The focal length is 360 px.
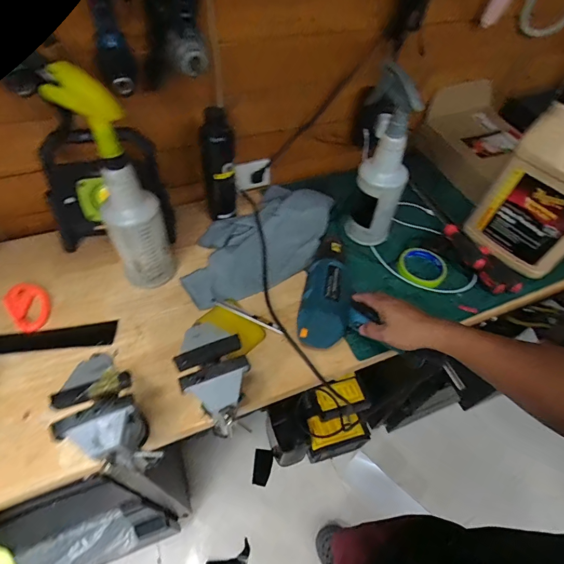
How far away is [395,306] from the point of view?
0.514m

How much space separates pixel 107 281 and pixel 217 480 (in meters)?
0.838

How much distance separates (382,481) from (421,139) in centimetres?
104.4

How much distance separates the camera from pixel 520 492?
1344 mm

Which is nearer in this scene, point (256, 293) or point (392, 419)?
point (256, 293)

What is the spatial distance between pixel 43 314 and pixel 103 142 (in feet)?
1.023

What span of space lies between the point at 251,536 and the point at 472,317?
3.114ft

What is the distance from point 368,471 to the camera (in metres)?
1.204

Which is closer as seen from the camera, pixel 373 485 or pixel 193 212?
pixel 193 212

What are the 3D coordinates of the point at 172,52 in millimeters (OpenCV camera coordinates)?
(-159, -333, 526)

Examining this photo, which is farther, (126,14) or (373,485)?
(373,485)

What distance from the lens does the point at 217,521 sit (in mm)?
1108

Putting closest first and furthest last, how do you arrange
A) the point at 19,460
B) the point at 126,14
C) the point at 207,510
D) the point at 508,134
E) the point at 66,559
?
the point at 19,460, the point at 126,14, the point at 66,559, the point at 508,134, the point at 207,510

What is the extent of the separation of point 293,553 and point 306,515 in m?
0.106

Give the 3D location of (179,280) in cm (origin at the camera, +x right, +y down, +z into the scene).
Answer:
(-18.1, -0.2, 64.6)

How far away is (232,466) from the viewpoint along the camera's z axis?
1200 mm

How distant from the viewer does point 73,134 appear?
0.570 metres

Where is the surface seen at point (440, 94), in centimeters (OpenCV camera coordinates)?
(44.0, -52.0, 100.7)

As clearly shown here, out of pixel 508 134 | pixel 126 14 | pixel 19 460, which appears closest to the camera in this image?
pixel 19 460

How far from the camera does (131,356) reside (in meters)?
0.555

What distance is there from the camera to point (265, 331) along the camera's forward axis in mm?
598

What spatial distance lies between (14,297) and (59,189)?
19.3cm

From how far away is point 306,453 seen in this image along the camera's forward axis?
122.2cm
